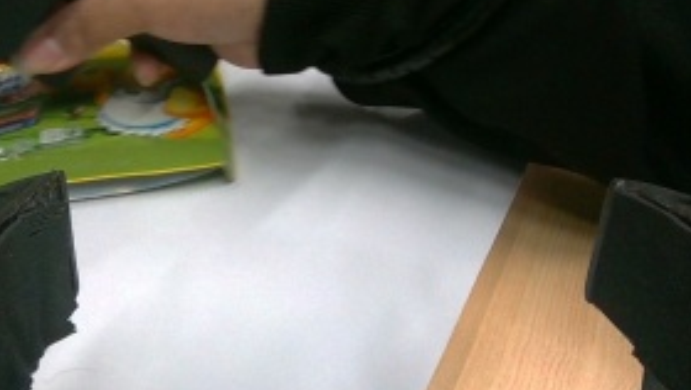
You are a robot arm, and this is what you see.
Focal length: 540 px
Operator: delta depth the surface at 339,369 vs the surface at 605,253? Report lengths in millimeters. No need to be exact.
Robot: 106
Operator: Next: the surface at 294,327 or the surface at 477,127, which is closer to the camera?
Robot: surface at 294,327
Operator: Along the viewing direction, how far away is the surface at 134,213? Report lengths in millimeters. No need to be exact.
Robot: 233
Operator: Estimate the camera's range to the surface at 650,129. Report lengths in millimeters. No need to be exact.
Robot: 219
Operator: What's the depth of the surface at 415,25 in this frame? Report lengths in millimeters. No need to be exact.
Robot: 216
